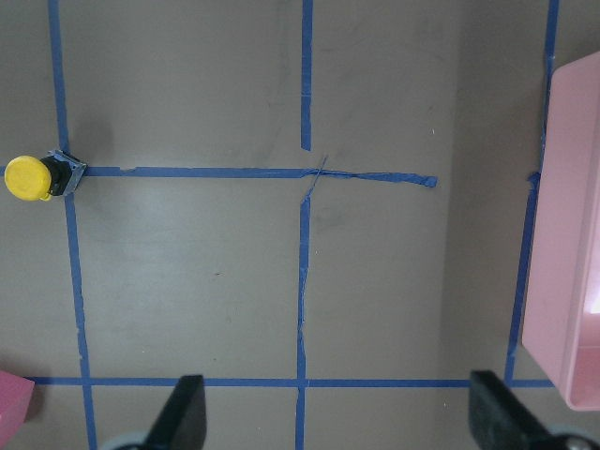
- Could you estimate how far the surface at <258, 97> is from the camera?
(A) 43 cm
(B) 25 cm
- A
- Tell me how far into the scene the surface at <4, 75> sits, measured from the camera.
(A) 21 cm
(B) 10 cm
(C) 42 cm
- C
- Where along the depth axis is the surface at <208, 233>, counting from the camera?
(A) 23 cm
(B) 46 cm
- B
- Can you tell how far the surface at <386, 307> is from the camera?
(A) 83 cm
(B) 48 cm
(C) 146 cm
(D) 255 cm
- B
